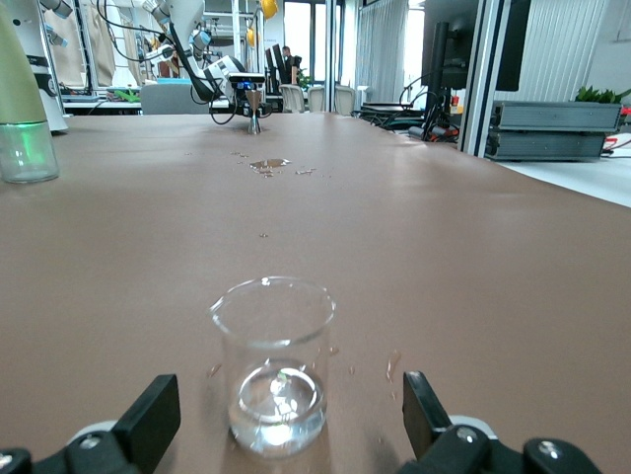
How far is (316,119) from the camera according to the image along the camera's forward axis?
1.504m

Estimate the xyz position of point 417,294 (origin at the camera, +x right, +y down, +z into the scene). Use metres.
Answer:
(0.074, 0.041, 0.281)

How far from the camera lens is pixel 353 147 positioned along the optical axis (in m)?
0.902

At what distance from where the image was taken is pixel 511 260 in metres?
0.338

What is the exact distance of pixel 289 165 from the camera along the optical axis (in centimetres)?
69.9

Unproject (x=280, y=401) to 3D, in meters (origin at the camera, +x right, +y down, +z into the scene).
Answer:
(-0.018, 0.078, 0.182)

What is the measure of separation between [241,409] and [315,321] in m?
0.082

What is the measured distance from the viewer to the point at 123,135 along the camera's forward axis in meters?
1.039

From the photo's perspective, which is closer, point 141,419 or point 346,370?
point 141,419

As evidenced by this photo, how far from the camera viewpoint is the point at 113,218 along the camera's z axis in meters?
0.423

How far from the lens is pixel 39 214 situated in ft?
1.421

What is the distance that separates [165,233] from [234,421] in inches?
10.11

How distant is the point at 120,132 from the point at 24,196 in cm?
65.3

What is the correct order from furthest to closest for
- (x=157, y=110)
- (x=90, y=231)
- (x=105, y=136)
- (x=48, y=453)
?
(x=157, y=110)
(x=105, y=136)
(x=90, y=231)
(x=48, y=453)

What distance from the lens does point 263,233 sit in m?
0.388

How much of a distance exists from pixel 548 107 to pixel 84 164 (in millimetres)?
930

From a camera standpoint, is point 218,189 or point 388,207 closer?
point 388,207
